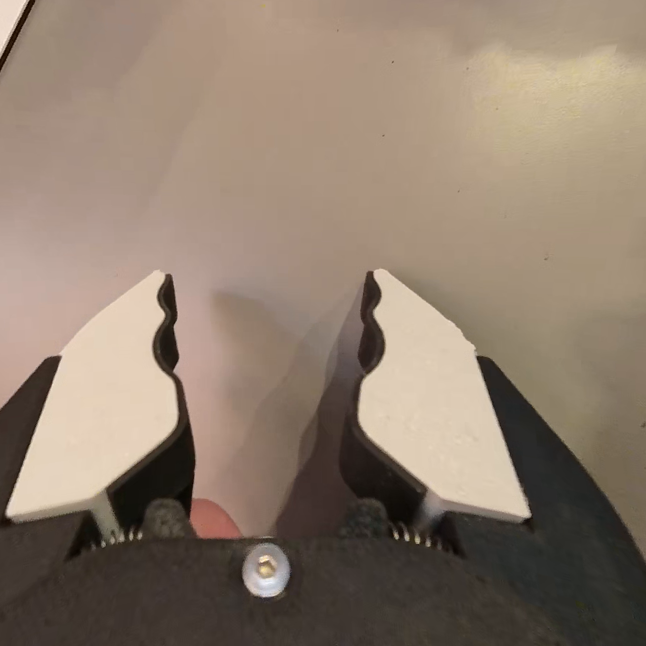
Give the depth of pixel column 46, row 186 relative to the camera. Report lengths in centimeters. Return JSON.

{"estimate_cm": 16.8}

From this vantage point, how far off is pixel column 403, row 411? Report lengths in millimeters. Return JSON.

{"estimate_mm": 79}

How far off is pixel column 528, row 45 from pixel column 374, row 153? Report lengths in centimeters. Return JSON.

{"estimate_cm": 6.5}

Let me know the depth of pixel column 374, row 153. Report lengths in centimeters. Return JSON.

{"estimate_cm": 15.1}

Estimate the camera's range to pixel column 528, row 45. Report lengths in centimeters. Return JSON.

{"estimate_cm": 14.8}

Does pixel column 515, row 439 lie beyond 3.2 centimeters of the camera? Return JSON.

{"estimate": true}

